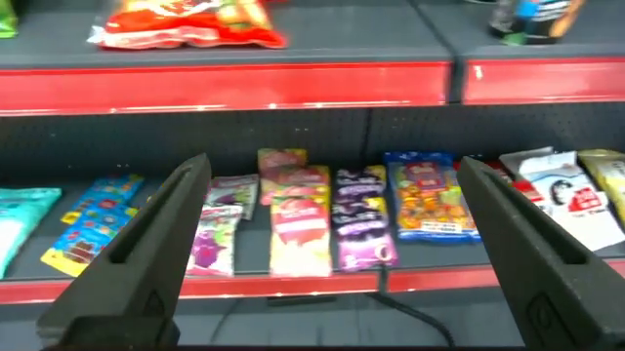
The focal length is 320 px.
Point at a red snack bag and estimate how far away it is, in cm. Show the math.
Position in the image: (148, 23)
Endpoints: (104, 24), (270, 24)
Size in the image = 270 - 104 = 166 px
Physical size ≈ 16.4 cm
Depth = focal length · physical size / size in the image = 320 · 16.4 / 166 = 31.6 cm
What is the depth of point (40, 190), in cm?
70.2
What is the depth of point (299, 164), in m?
0.77
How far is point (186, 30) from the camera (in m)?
0.30
